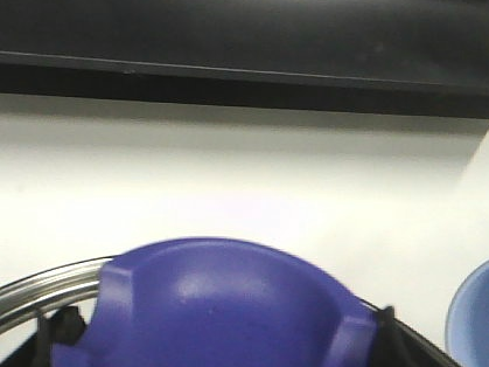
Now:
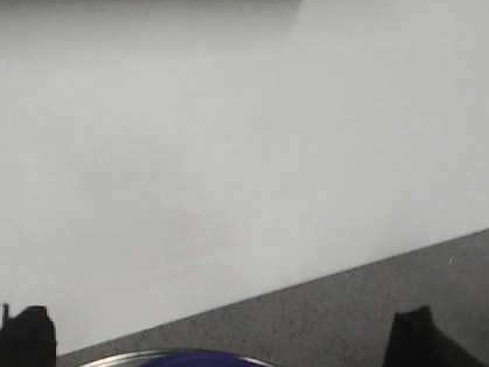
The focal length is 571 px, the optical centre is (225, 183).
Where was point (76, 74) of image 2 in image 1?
[271, 211]
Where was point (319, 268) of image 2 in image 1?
out of view
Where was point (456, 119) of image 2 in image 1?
out of view
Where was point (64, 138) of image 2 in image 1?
hidden
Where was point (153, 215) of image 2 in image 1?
hidden
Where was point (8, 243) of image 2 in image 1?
hidden
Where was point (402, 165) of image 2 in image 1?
out of view
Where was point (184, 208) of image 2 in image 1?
hidden
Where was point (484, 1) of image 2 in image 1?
out of view
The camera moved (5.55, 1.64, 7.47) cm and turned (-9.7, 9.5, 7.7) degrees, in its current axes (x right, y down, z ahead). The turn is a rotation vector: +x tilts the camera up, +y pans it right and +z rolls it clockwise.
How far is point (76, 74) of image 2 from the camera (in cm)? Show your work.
Same point in image 1: (271, 211)
Lens distortion: small
Corrected for the turn = (271, 211) rotated by (9.7, -9.5, -7.7) degrees = (173, 114)
Disparity in x = 173 - 76 = 97 px
Pixels from centre = 173 - 225 = -52 px
Depth = (focal length * move right - pixels from centre * move ahead) / disparity = (571 * 5.55 - (-52) * 7.47) / 97 = (3169.05 - (-388.44)) / 97 = 3557.49 / 97 = 36.7 cm
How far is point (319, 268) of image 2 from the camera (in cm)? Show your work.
Same point in image 1: out of view, so can't triangulate
Depth by eye ≈ 55.4 cm
